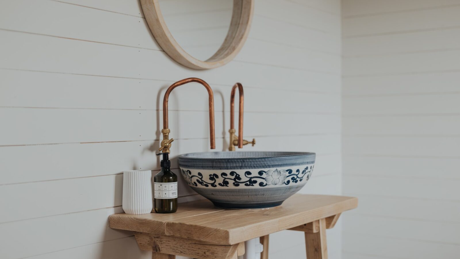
What's the range from the camera to the soap dispenser bottle at x=165, y=187, in m? Round it. Return JSON.
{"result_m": 2.0}

What's the range from the camera to the ceramic vessel sink at x=246, y=177, in m? Round it. Return JSON.
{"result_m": 2.0}

What's the range from the camera to the wooden vanity bench at x=233, y=227, in m? Round it. Return JSON.
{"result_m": 1.8}

What's the range from the camera to the white ribbed ceramic vase at x=137, y=191, in m? Round it. Return JSON.
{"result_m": 2.0}

What's the range from the camera to pixel x=421, y=62, in m? Round it. Return JSON.
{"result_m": 2.9}

What's the range from the camera to pixel x=169, y=17, in m? Round it. Return JSON.
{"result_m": 2.2}

i need the depth for pixel x=58, y=41
[m] Round it. Return JSON.
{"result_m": 2.0}

